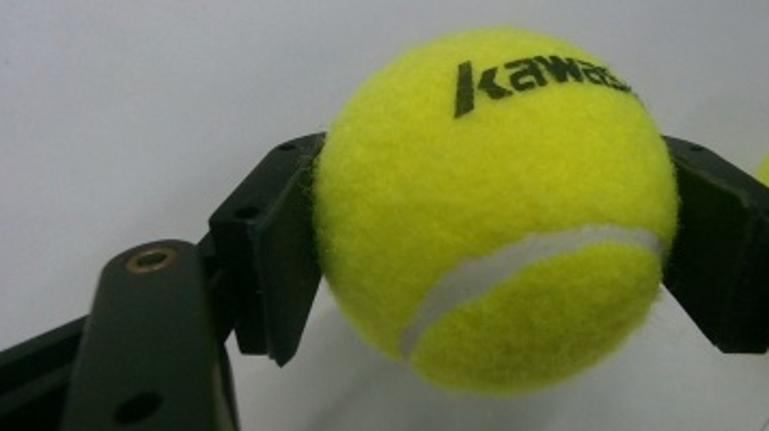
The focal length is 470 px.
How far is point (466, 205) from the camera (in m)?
0.071
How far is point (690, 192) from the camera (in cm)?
9.3
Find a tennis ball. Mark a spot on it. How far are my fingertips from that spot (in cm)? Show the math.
Where the fingertips would meet: at (474, 186), depth ≈ 10.8 cm
Tennis ball: at (496, 186), depth ≈ 7.1 cm
Forward = object depth - fingertip depth = 7.1 - 10.8 = -3.7 cm
Right of the fingertips ≈ 0.2 cm
Down from the fingertips ≈ 0.2 cm
Straight-line distance = √(forward² + right² + down²) = √((-3.7)² + 0.2² + 0.2²) = 3.7 cm
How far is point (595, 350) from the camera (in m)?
0.082
